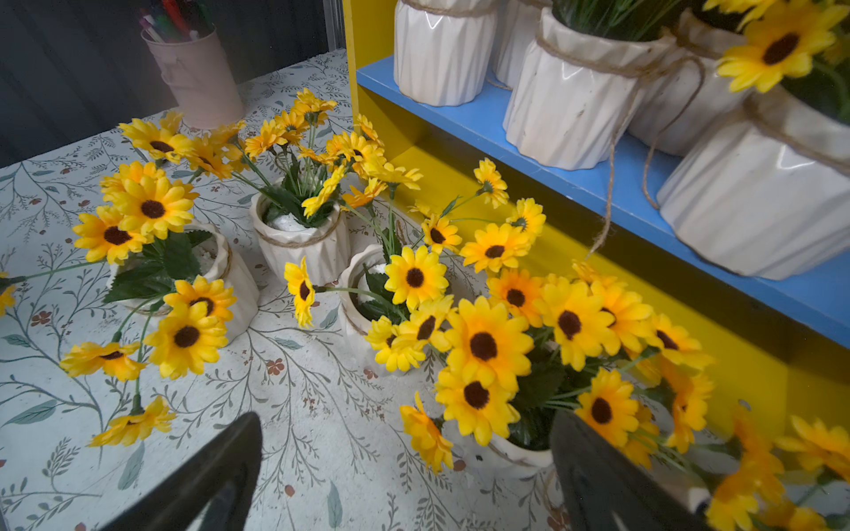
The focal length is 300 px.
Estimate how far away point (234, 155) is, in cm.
26.7
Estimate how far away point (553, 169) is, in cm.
23.9
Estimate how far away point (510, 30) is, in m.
0.289
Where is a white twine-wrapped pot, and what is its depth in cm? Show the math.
Location: (323, 244)
Edge pixels: (257, 237), (350, 251)
Size in the image = √((350 − 257)² + (251 − 237)²) = 94 px
True size ≈ 9.0 cm
Depth = focal length × true size ÷ size in the image = 300 × 9.0 ÷ 94 = 28.7 cm
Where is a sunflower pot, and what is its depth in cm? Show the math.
Location: (571, 107)
Edge pixels: (521, 71), (634, 109)
Size in the image = √((634 − 521)² + (109 − 71)²) = 119 px
True size ≈ 8.1 cm
Depth = focal length × true size ÷ size in the image = 300 × 8.1 ÷ 119 = 20.4 cm
